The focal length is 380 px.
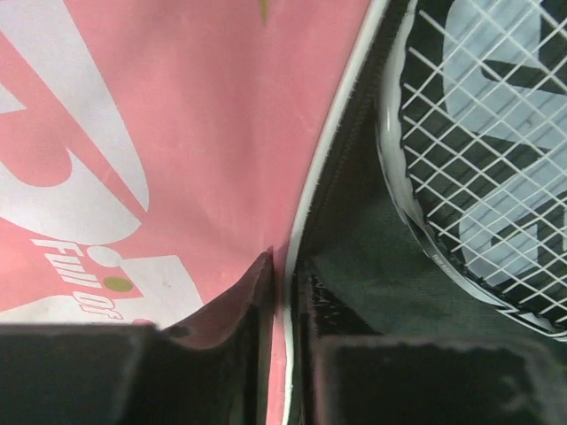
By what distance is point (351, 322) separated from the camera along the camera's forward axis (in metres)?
0.080

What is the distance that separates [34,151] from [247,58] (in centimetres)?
9.9

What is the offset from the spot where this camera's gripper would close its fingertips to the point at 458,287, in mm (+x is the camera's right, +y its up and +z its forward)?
(71, -13, 6)

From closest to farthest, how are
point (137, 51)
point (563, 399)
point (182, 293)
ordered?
point (563, 399)
point (137, 51)
point (182, 293)

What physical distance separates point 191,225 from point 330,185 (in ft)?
0.212

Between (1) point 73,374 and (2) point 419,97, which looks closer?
(1) point 73,374

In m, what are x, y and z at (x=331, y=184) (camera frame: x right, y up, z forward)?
(0.017, 0.010, 0.135)

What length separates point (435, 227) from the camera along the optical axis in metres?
0.145

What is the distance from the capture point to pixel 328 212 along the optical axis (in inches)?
5.67

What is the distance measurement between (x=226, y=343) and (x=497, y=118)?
0.370 feet

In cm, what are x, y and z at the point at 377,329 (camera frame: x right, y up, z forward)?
(4.3, -5.3, 16.9)

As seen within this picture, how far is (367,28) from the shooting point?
10.5cm

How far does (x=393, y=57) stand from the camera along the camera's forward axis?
0.110 m

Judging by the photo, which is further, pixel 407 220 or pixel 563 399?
pixel 407 220

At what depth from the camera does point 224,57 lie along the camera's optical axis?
0.400ft

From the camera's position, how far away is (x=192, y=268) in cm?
18.1

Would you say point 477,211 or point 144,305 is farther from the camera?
point 144,305

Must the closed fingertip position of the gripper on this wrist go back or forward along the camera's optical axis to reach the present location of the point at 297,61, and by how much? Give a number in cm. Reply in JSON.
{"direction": "back", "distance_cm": 3.4}

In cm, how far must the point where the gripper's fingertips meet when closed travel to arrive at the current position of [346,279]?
2.7

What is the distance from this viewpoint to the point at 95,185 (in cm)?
16.2

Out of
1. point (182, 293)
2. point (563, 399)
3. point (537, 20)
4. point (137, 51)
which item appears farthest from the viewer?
point (182, 293)

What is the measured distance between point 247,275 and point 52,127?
98 millimetres

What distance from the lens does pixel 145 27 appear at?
0.401 feet

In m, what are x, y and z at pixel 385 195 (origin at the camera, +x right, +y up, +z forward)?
(0.037, 0.006, 0.137)

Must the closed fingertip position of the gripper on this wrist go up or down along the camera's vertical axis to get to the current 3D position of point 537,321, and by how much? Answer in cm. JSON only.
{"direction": "down", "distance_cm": 2.8}

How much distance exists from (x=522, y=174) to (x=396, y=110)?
0.056m

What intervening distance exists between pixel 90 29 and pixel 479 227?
153 mm
